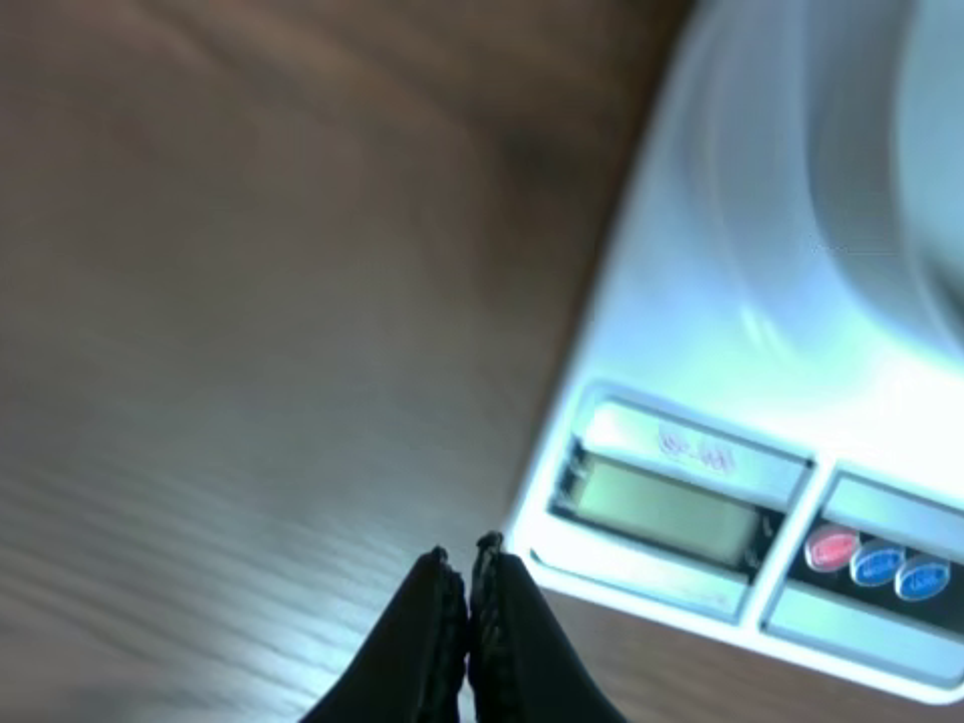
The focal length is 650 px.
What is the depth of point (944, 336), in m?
0.12
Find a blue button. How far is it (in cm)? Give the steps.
Pixel: (878, 561)
Opposite edges: (852, 563), (902, 563)
Span in the image = 902 - 852 = 50 px
Physical span ≈ 1.5 cm
Depth = focal length · physical span / span in the image = 650 · 1.5 / 50 = 19.5 cm
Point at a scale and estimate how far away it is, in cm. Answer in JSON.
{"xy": [802, 495], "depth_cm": 18.3}
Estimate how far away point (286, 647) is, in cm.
20.4
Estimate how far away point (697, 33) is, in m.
0.17
